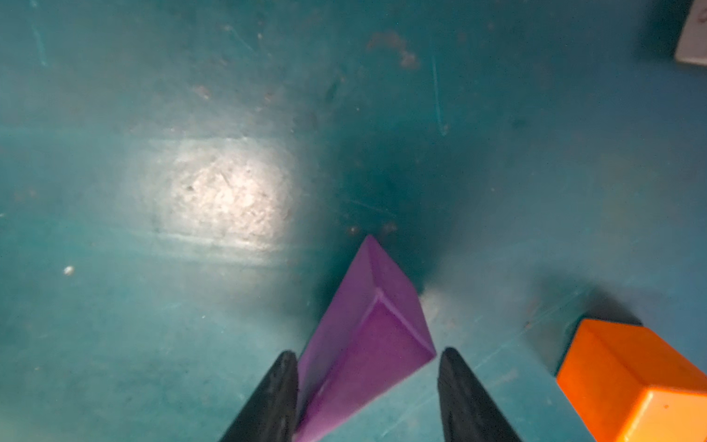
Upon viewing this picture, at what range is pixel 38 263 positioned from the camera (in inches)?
4.13

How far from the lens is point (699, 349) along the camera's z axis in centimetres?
13.1

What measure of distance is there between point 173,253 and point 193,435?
7.5 centimetres

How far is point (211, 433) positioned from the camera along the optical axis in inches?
5.26

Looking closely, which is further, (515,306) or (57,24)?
(515,306)

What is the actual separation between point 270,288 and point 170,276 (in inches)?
1.29

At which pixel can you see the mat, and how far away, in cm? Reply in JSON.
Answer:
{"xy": [156, 74], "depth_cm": 8.6}

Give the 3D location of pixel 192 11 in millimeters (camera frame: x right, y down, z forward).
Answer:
(-43, -52, 81)

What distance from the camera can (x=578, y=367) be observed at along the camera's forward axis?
4.79 inches

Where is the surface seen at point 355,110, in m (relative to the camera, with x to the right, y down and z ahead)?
(0.001, -0.031, 0.091)

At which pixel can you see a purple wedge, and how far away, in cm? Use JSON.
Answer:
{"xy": [364, 312], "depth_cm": 8.1}

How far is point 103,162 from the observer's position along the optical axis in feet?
0.309

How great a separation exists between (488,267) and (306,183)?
0.229ft

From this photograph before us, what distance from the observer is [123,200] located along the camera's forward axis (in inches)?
3.88

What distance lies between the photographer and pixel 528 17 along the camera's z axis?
3.31 inches

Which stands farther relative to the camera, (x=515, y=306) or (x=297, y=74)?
(x=515, y=306)

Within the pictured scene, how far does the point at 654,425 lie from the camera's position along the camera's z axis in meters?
0.102

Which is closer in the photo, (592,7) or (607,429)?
(592,7)

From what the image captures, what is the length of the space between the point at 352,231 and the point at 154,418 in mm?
105
